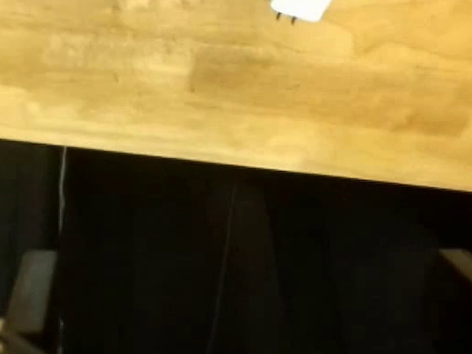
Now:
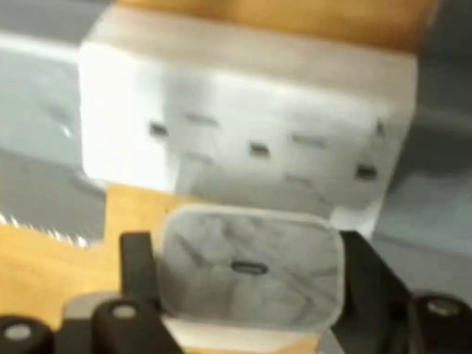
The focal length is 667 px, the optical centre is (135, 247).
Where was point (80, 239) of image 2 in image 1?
out of view
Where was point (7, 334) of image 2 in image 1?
on the gripper
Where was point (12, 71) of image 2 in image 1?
out of view
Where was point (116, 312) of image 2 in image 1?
on the gripper
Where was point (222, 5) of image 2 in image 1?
out of view
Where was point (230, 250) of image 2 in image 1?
out of view
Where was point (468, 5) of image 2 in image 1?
out of view
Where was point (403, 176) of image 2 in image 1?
out of view
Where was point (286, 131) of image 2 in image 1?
out of view
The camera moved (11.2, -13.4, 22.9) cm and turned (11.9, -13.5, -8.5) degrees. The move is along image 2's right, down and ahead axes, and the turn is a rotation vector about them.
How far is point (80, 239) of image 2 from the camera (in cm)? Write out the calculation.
In image 1: out of view, so can't triangulate
Depth by eye ≈ 28.1 cm
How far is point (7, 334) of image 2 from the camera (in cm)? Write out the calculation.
In image 1: it moves with the camera, so can't triangulate
Depth by eye ≈ 11.5 cm
